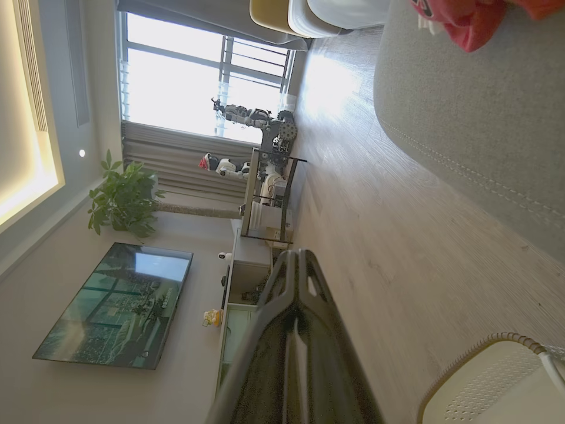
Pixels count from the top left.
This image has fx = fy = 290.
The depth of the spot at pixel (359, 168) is 1271 millimeters.
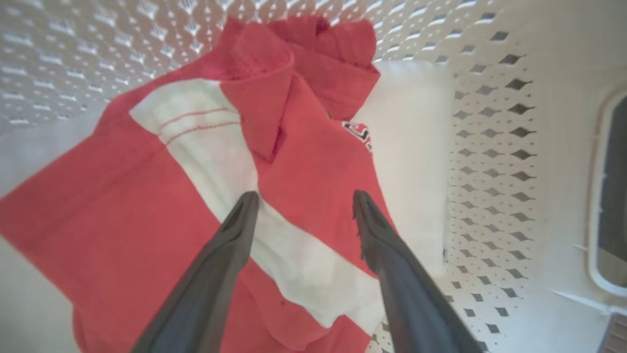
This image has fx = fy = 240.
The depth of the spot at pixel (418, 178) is 171 millimeters.
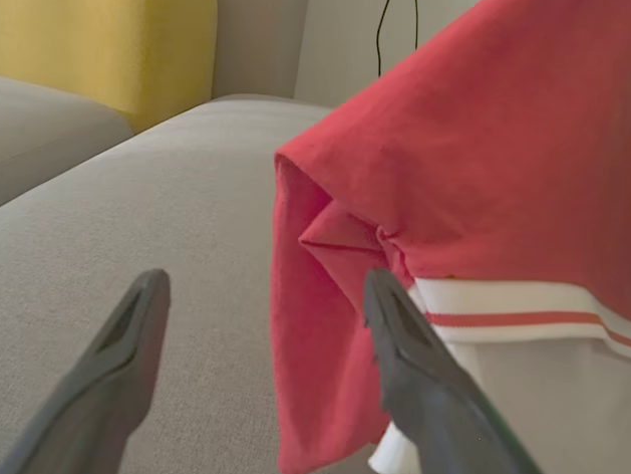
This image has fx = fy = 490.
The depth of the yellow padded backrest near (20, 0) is 958 millimeters.
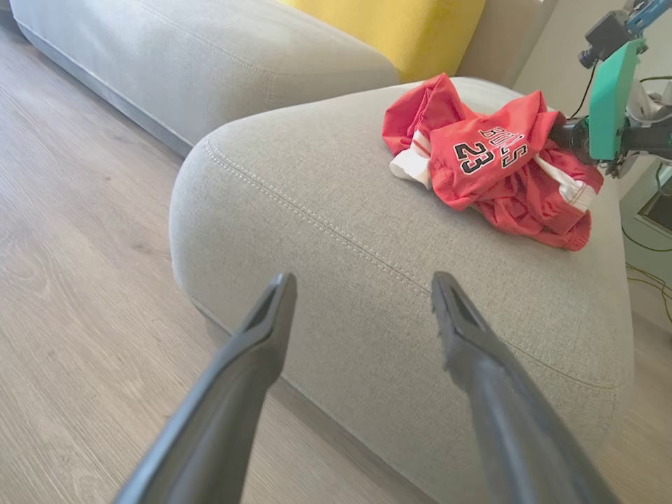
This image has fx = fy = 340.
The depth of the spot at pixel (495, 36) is 1025 millimeters.
